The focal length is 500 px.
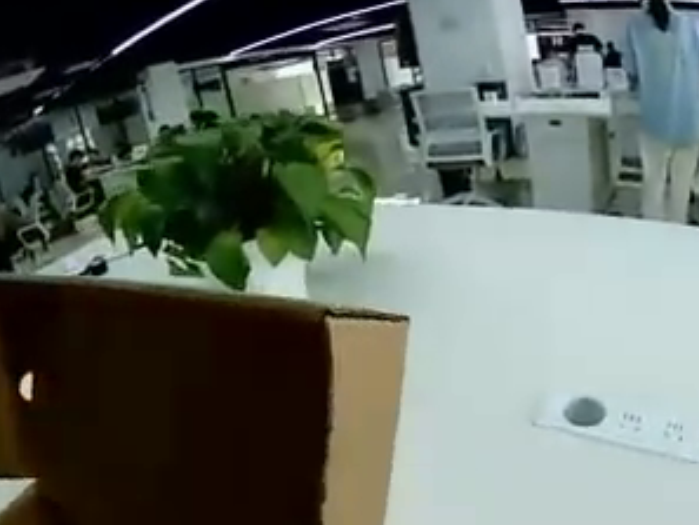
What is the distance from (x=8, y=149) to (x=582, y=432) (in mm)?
6717

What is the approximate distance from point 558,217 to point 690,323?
16.99 inches

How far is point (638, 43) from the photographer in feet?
6.398

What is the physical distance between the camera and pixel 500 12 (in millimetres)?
4581

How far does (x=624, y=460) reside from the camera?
330 millimetres

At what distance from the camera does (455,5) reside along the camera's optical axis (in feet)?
15.573

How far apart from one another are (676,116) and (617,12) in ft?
13.230

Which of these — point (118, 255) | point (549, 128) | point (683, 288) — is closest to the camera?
point (683, 288)

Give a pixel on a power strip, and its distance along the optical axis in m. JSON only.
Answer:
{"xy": [678, 434], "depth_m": 0.337}

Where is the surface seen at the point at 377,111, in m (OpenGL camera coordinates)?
(0.357, 1.884, -5.985)

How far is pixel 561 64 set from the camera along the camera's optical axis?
4719mm

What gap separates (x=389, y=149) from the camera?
539.2 cm

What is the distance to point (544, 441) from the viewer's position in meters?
0.375

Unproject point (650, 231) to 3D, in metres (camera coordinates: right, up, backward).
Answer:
(0.528, 0.073, -0.761)

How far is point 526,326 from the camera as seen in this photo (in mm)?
554

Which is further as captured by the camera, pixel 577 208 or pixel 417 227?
pixel 577 208

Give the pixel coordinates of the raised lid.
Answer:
(184, 434)

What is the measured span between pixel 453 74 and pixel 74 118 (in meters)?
4.649

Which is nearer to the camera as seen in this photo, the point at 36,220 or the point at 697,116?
the point at 697,116
